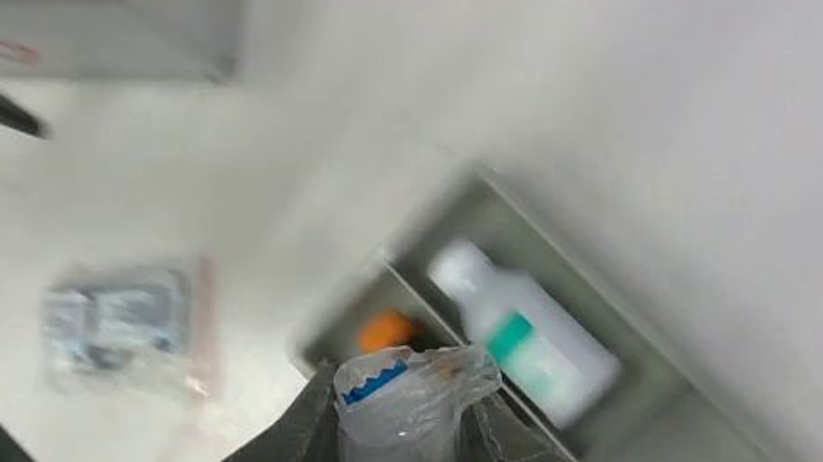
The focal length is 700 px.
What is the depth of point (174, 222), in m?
0.423
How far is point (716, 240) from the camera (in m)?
0.359
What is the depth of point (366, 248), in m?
0.398
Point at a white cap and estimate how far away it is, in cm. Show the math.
Position in the image: (459, 265)
Edges: (439, 288), (479, 249)
Apparent span = sqrt((479 - 439)^2 + (288 - 249)^2) = 56 px
True span: about 2.8 cm
Distance = focal length * true span / apparent span = 700 * 2.8 / 56 = 35.0 cm
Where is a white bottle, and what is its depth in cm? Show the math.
Position in the image: (540, 346)
Edges: (443, 249), (594, 400)
Apparent span = sqrt((594 - 443)^2 + (400 - 249)^2) = 214 px
True span: about 10.3 cm
Distance = focal length * true span / apparent span = 700 * 10.3 / 214 = 33.7 cm
